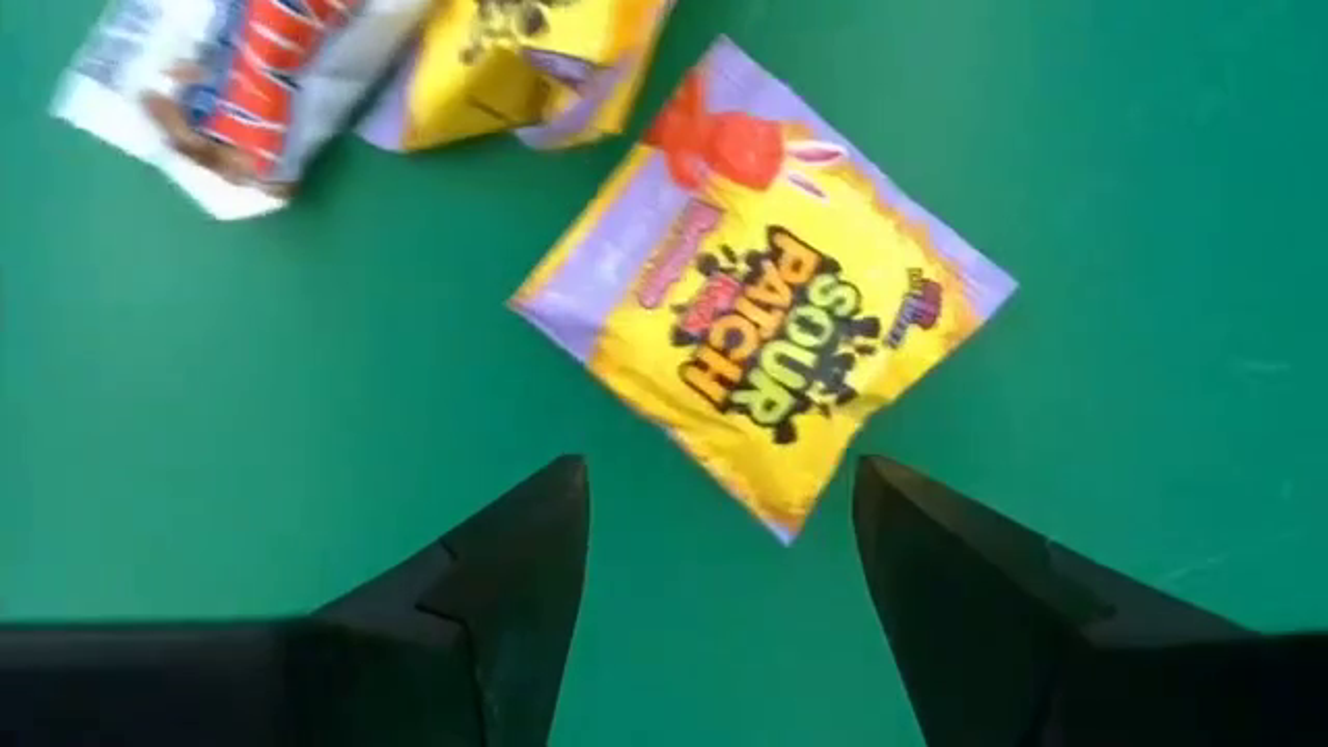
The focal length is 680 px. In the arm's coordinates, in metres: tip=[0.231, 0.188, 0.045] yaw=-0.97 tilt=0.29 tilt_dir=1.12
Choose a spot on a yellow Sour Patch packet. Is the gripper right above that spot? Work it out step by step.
Yellow Sour Patch packet: pixel (762, 318)
Spot straight below the gripper: (736, 448)
Gap right in the picture ≈ 0.004 m
Gap up in the picture ≈ 0.026 m
Picture right, in the arm's axes = (cos(yaw), sin(yaw)) = (cos(-0.97), sin(-0.97)) = (0.565, -0.825)
Picture up, in the arm's axes = (-sin(yaw), cos(yaw)) = (0.825, 0.565)
Move = gap right × picture right + gap up × picture up = 0.004 × (0.565, -0.825) + 0.026 × (0.825, 0.565) = (0.024, 0.011) m
Target = tip + move = (0.231, 0.188) + (0.024, 0.011) = (0.255, 0.199) m
Distance to move = √(0.024² + 0.011²) = 0.026 m
Lined up (within 0.02 m)? 0.026 ≥ 0.02, so no
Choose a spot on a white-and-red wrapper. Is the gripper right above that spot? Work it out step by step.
White-and-red wrapper: pixel (239, 94)
Spot straight below the gripper: (736, 448)
Gap right in the picture ≈ -0.100 m
Gap up in the picture ≈ 0.071 m
Picture right, in the arm's axes = (cos(yaw), sin(yaw)) = (cos(-0.97), sin(-0.97)) = (0.565, -0.825)
Picture up, in the arm's axes = (-sin(yaw), cos(yaw)) = (0.825, 0.565)
Move = gap right × picture right + gap up × picture up = -0.100 × (0.565, -0.825) + 0.071 × (0.825, 0.565) = (0.002, 0.123) m
Target = tip + move = (0.231, 0.188) + (0.002, 0.123) = (0.233, 0.311) m
Distance to move = √(0.002² + 0.123²) = 0.123 m
Lined up (within 0.02 m)? 0.123 ≥ 0.02, so no
